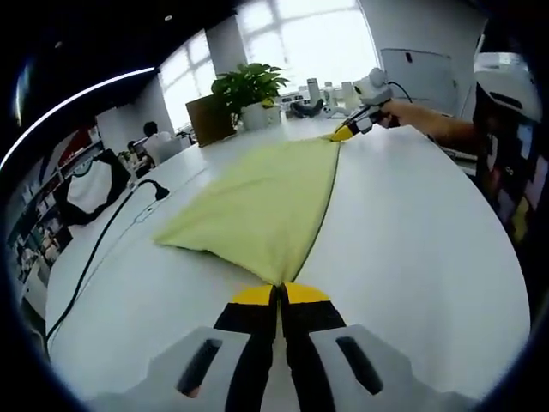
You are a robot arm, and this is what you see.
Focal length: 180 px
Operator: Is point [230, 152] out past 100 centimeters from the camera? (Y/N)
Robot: N.
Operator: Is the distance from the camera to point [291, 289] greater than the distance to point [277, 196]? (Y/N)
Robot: N.
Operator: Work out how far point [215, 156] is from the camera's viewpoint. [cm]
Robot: 54.0 centimeters.
